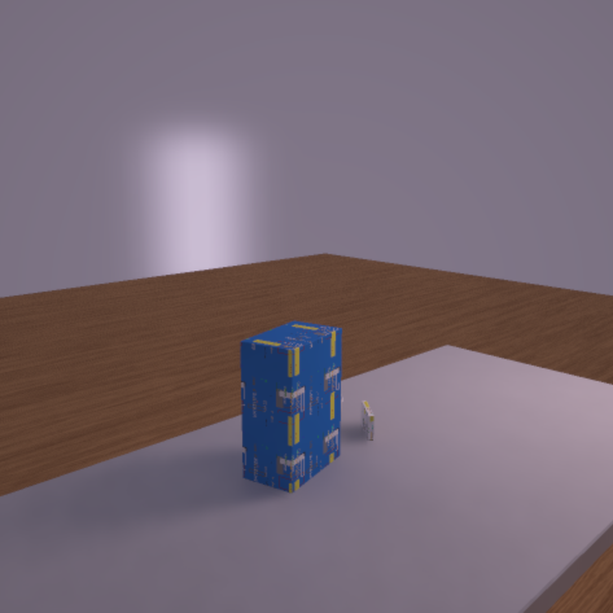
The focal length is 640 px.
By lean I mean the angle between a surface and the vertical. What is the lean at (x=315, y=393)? About 0 degrees.
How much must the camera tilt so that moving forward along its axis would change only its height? About 77 degrees.
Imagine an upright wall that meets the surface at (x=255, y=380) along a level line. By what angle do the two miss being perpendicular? About 90 degrees.
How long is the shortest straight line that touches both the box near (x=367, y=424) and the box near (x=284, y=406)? About 6cm.
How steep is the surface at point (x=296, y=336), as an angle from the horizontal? About 0 degrees.
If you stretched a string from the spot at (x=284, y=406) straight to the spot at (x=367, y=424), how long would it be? About 20cm.
